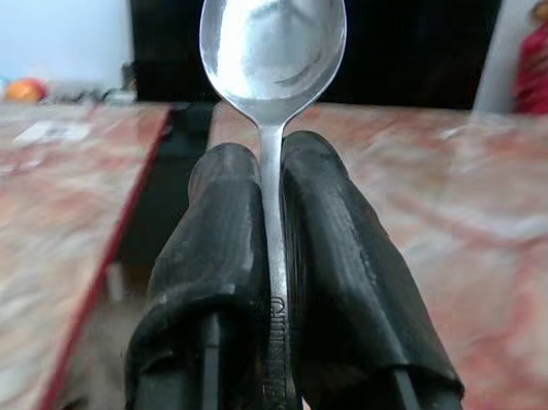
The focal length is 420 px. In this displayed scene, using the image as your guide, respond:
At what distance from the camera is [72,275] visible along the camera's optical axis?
0.32 metres

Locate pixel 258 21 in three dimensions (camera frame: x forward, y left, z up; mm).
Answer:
(115, 4, 51)

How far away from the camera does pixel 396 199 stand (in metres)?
0.47

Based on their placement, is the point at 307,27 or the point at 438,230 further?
the point at 438,230

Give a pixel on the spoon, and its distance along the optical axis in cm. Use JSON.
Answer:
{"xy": [272, 23], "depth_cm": 11.5}

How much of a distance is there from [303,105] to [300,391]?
0.07m

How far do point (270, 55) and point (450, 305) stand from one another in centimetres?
26.1

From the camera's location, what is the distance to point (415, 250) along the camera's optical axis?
1.229ft

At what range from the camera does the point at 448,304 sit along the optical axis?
0.31 metres

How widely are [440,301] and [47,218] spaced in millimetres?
359

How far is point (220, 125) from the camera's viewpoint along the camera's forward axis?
2.258 ft

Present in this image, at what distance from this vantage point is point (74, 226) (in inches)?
15.25

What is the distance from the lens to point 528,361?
268mm

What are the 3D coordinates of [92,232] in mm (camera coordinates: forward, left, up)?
(381, 171, -26)

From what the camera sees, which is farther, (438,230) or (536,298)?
(438,230)

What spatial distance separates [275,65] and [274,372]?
0.08 meters

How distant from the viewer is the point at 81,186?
467 mm

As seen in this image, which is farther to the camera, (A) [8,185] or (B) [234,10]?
(A) [8,185]
